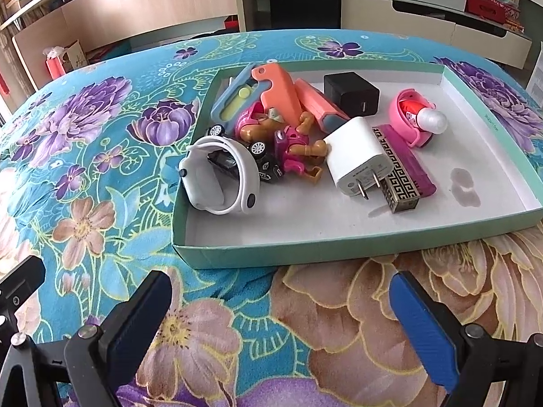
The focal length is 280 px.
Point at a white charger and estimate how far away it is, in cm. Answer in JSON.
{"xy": [358, 162], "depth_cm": 17.5}
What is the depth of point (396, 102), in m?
0.221
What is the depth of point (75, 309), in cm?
15.1
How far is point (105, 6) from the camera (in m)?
1.068
